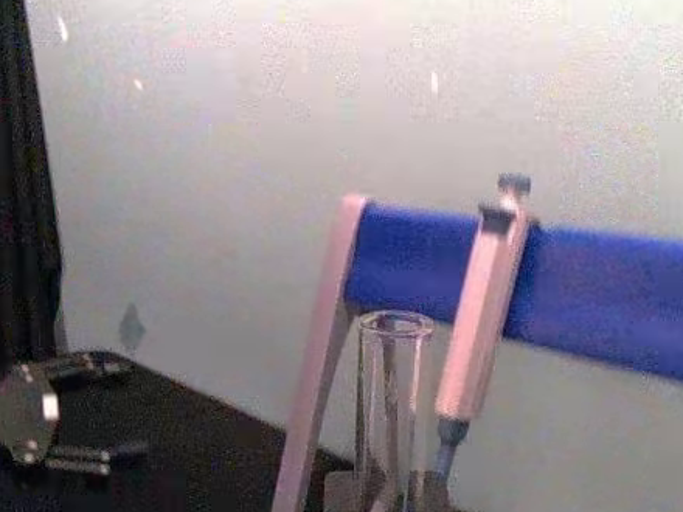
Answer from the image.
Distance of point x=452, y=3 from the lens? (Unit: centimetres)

48 cm

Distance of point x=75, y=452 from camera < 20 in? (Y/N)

Y

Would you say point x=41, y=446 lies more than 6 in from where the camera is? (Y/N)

Y

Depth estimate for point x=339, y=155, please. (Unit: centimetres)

57 cm

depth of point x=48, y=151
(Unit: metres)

0.95 m

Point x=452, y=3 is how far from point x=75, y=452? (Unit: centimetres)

41 cm

